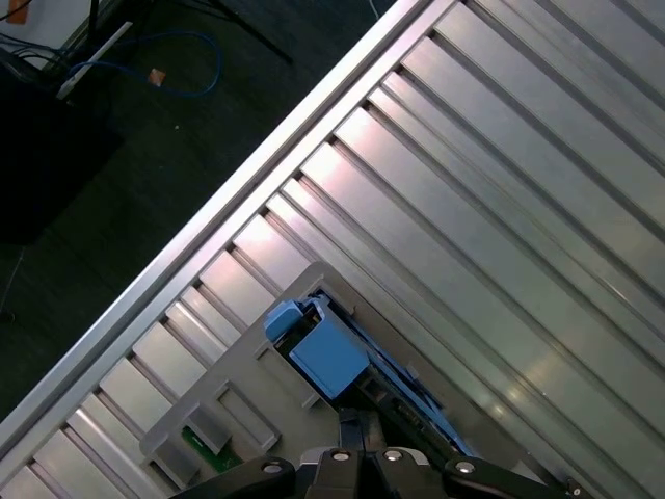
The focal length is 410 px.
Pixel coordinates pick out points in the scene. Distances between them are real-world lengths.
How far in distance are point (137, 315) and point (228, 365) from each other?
89 mm

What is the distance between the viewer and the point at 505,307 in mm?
319

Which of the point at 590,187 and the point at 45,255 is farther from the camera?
the point at 45,255

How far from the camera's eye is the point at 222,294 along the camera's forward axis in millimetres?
330

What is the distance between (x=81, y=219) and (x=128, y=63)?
48.7 cm

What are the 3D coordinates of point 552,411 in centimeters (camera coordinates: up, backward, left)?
(-12.1, -31.4, -16.9)

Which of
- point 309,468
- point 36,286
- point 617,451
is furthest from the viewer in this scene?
point 36,286

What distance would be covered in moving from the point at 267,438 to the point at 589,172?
1.061 ft

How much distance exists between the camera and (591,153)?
0.321 metres

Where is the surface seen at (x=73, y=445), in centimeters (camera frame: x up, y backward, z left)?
(-15.4, -32.7, 20.9)

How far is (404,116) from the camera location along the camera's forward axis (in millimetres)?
331

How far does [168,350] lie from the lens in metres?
0.329

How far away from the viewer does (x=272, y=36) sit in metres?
1.204

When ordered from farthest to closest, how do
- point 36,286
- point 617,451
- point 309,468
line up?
1. point 36,286
2. point 617,451
3. point 309,468

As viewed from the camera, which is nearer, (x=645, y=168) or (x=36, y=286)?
(x=645, y=168)

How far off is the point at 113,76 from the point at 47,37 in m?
0.177

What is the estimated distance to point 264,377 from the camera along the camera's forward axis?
12.38 inches

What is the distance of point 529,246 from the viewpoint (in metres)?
0.321

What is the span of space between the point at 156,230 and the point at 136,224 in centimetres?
6.3

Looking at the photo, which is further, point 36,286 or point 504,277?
point 36,286

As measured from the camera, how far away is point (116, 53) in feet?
3.978

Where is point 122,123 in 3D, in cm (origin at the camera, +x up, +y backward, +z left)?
(39.0, -121.3, 62.7)

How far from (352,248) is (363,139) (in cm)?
8.9
